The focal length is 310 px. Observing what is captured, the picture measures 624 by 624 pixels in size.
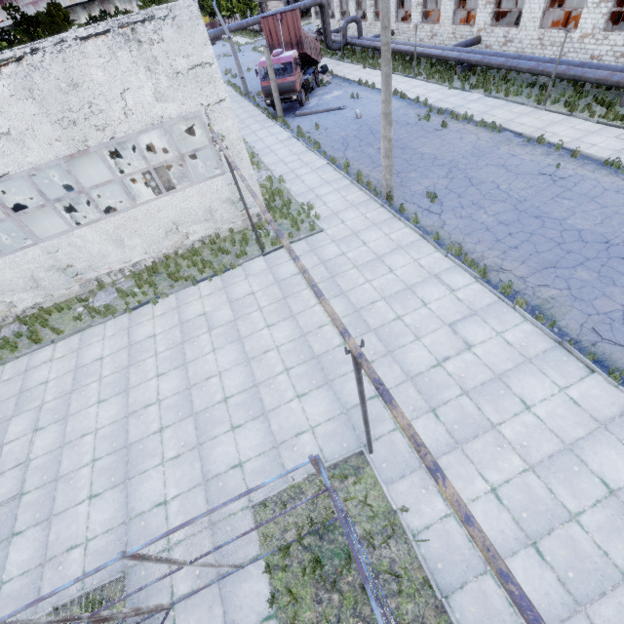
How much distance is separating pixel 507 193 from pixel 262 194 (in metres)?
11.8

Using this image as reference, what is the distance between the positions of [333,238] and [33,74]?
11106mm

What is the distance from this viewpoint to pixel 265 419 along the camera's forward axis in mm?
8688

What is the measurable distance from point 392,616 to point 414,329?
6659 mm

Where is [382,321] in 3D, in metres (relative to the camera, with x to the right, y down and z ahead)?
(2.30, 0.30, 10.15)

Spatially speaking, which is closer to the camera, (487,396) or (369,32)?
(487,396)

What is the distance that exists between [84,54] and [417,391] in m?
14.3

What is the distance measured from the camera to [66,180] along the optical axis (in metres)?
16.0

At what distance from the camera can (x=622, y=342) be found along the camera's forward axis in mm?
8141

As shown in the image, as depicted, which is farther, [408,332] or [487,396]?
[408,332]

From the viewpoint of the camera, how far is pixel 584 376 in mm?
7809

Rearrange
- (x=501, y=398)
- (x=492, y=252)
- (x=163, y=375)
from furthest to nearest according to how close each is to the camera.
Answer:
(x=492, y=252), (x=163, y=375), (x=501, y=398)

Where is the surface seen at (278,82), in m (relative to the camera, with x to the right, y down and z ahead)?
(-2.61, -17.85, 24.25)

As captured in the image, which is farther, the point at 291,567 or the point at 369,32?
the point at 369,32

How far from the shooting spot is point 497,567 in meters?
2.56

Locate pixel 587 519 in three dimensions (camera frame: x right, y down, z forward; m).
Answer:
(5.36, 4.03, 6.07)

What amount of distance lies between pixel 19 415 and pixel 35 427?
3.34ft

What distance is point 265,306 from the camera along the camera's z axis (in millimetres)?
11625

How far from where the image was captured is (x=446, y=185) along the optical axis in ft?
47.9

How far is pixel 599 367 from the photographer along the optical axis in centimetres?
790

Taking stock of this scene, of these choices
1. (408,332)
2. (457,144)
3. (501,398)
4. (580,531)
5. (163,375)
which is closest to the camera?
(580,531)

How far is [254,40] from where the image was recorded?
58125mm

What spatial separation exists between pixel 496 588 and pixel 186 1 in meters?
17.1
